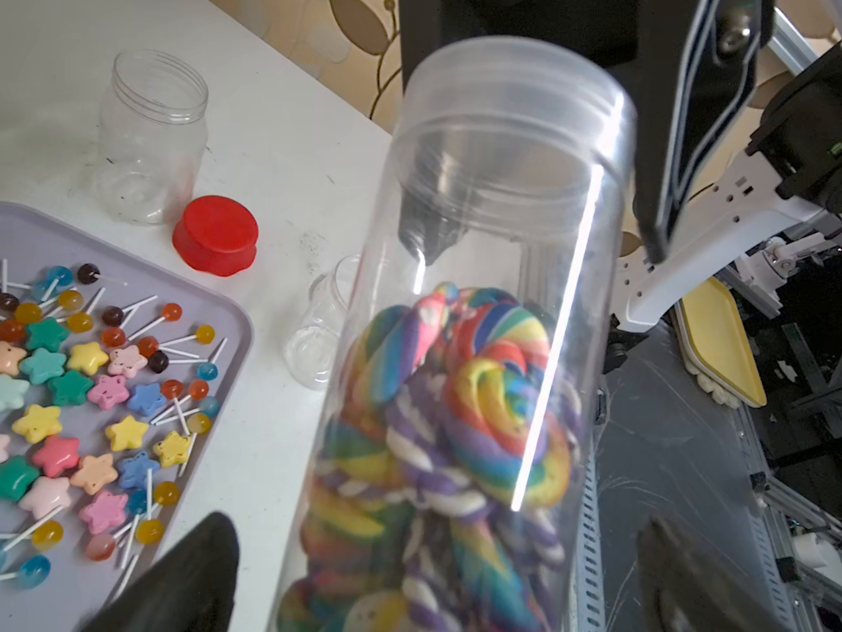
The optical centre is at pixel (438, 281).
Hey, could you tell me where the jar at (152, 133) sits relative to the gripper camera? Give me x, y, z in millimeters, with the axes defined as x right, y down, z forward.
Answer:
(-216, -108, 333)
What is the 3D position of the red lid relative to the camera, given as x, y, z in millimeters with axes x right, y down, z forward?
Answer:
(-203, -46, 407)
